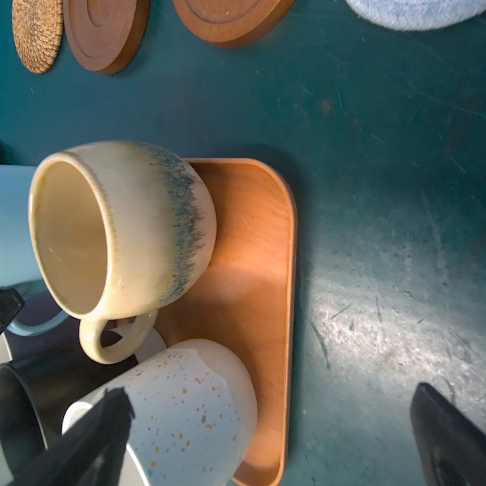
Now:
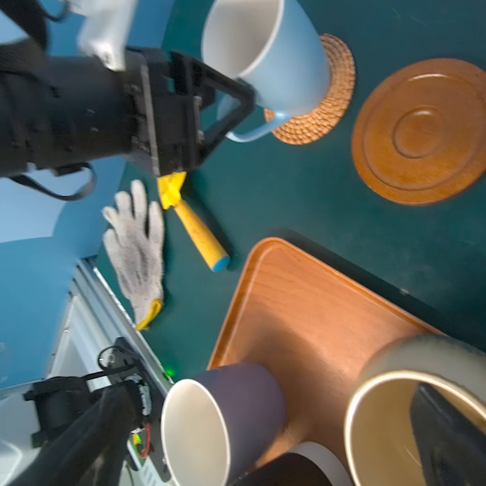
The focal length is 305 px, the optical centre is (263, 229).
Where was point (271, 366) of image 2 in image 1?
hidden
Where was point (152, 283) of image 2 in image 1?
hidden
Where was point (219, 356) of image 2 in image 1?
hidden
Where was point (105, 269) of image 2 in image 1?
out of view
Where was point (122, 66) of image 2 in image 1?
out of view
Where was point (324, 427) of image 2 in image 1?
hidden
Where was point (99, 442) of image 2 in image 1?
on the gripper
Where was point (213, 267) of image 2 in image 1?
hidden
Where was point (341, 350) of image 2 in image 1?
hidden
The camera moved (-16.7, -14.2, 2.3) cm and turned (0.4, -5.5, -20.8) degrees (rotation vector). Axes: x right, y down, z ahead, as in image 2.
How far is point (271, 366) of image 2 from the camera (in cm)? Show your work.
Match in image 1: hidden, so can't triangulate
Estimated depth ≈ 31.5 cm
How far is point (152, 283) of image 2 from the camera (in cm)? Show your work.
Match in image 1: hidden, so can't triangulate
Estimated depth ≈ 44.6 cm
